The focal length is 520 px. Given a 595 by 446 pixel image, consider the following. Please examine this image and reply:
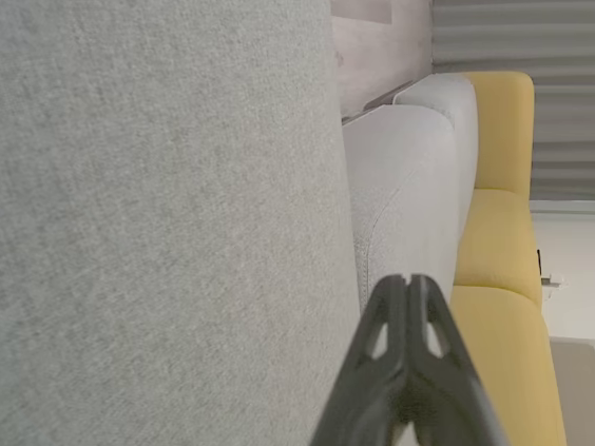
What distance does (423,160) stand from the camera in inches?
39.58

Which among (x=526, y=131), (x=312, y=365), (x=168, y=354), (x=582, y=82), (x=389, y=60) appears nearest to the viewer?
(x=168, y=354)

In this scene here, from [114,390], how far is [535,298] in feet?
5.673

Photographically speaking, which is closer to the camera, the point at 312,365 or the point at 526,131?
the point at 312,365

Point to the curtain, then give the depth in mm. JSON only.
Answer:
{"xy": [593, 7], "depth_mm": 2973}

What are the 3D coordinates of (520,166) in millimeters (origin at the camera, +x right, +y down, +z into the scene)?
(1190, -314, 2627)

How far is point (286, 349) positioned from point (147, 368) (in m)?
0.103

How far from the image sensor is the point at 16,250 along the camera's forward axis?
131 millimetres

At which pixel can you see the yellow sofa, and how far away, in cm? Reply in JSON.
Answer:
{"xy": [504, 270], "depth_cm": 175.2}

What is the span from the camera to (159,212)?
176 mm

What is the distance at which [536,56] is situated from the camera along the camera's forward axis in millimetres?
3172

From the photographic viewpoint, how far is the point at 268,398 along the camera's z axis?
24.2 cm

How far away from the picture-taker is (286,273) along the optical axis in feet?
0.862

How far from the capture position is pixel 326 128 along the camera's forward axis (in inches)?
13.27

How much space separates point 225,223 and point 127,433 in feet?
0.270

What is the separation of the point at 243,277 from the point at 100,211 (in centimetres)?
7.9

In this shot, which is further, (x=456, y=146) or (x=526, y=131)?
(x=526, y=131)

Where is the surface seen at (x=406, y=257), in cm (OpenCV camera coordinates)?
(15.8, 5.0, 73.8)

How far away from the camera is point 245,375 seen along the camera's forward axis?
0.223m
